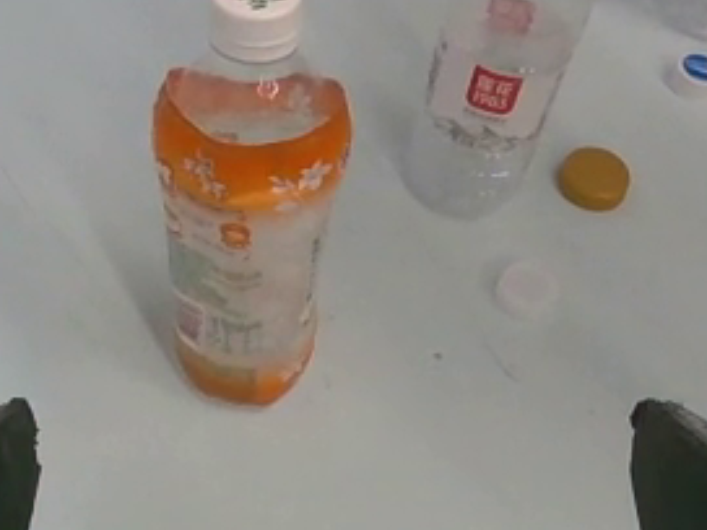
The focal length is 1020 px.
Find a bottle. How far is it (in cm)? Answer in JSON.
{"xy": [250, 131], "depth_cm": 34.5}
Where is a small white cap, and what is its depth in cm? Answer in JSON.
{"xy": [528, 292], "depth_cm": 53.5}
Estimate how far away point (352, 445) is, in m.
0.480
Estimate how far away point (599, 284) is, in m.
0.549
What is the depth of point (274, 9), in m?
0.319
